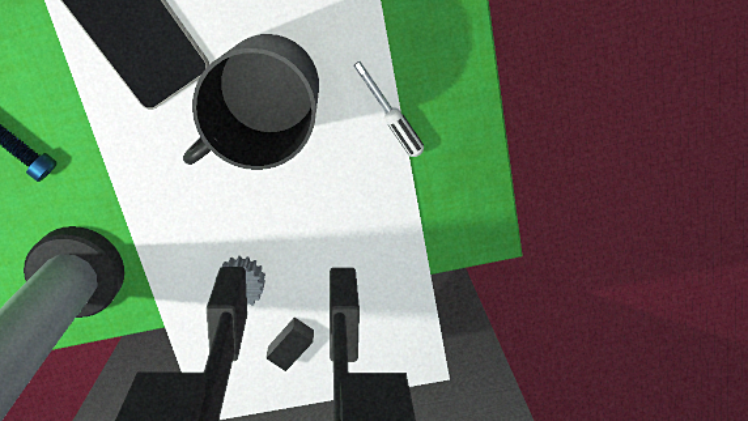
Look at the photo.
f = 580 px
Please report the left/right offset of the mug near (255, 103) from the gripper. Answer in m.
left: 0.051 meters

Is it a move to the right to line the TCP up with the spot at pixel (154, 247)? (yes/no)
no

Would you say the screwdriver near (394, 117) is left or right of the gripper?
right

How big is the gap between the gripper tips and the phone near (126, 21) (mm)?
395 millimeters

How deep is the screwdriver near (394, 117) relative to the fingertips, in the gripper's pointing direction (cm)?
34.9 centimeters

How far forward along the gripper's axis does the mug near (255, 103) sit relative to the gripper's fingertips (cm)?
36.2 centimeters

